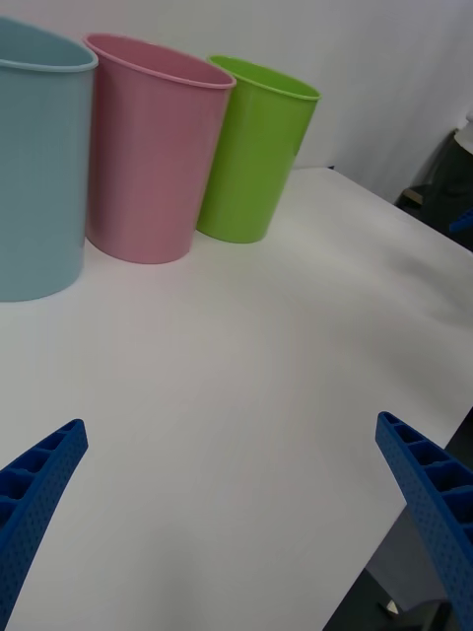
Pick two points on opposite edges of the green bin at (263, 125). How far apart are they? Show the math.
Real size: about 26.9 cm
Edge pixels: (212, 235), (267, 68)
Size in the image = sqrt((267 - 212)^2 + (235 - 68)^2) = 176 px
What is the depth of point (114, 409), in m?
0.344
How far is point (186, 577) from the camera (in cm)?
26.4
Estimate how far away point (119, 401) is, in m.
0.351
